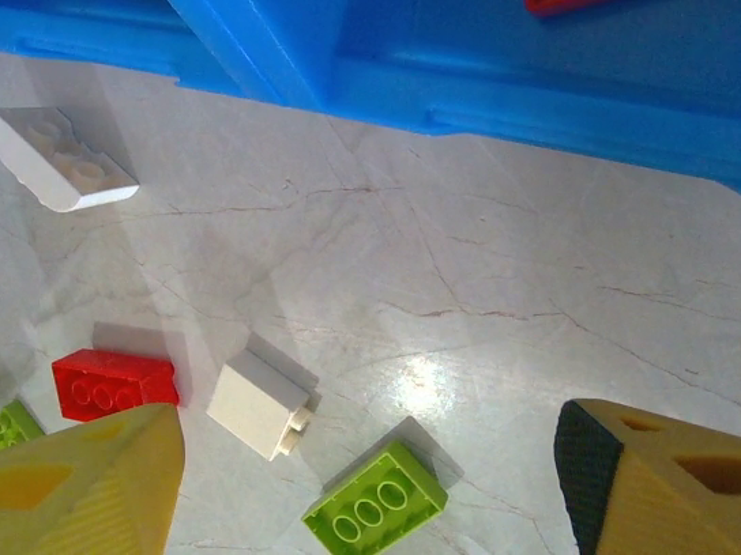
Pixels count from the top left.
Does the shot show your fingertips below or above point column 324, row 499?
above
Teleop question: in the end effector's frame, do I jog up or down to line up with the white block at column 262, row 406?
down
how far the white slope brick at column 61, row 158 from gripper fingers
20.9 cm
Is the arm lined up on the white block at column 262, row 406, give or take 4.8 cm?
nope
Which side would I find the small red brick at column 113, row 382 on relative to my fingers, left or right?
left
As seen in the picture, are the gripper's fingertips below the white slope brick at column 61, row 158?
yep
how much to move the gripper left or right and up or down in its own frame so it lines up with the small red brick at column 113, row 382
left 12.4 cm / down 11.1 cm
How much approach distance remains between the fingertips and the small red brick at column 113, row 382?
13.4 cm
